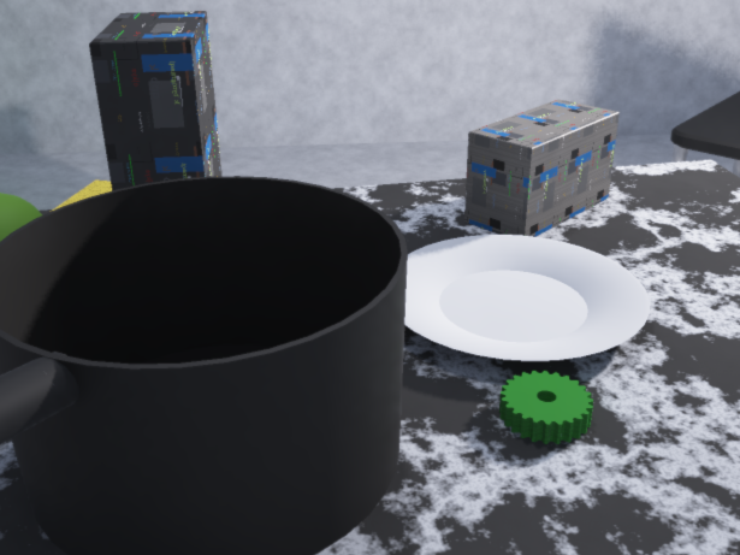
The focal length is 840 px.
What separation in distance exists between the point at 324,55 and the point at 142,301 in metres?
2.501

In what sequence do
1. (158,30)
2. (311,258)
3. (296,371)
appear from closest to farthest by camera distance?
(296,371) < (311,258) < (158,30)

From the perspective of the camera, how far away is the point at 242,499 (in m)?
0.348

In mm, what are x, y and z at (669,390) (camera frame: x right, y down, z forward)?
(174, 66, 493)

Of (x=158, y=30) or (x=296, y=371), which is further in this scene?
(x=158, y=30)

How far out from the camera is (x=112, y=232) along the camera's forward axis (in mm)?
474

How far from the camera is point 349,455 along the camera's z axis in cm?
37.2

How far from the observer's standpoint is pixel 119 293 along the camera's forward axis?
490 mm

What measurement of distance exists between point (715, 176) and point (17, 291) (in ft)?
2.087

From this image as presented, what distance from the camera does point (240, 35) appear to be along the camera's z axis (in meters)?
2.831

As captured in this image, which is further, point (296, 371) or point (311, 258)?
point (311, 258)

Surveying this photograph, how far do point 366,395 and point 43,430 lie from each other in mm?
134

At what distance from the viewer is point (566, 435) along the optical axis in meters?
0.451

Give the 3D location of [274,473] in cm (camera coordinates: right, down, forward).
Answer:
(-3.9, 8.1, 34.8)

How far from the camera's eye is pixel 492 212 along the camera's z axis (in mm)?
683

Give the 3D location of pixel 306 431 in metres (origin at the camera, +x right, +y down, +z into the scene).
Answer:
(-0.026, 0.063, 0.347)

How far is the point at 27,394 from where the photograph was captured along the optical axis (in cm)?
29.8

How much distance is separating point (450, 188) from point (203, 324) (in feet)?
1.080

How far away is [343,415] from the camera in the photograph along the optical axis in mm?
359

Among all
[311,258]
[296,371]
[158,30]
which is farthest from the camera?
[158,30]

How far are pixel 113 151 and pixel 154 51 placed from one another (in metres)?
0.071

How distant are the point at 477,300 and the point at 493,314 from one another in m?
0.022
